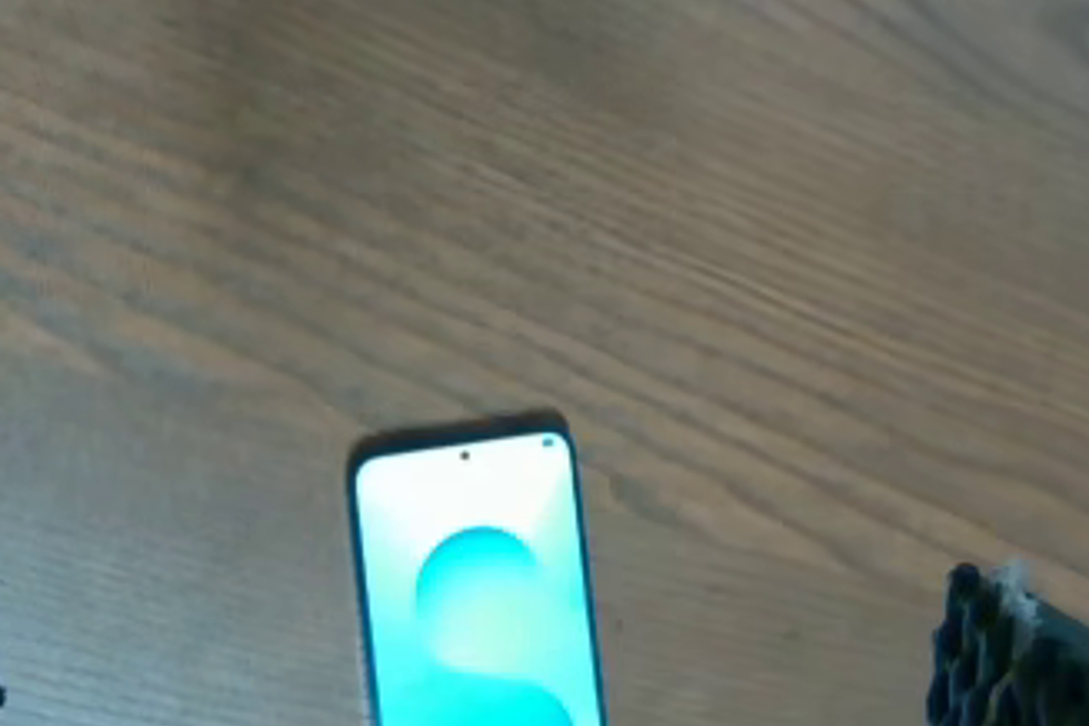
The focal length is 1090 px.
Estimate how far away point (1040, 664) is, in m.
0.09
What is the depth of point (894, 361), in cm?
41.1
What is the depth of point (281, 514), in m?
0.33
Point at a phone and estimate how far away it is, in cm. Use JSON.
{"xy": [457, 491], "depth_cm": 34.1}
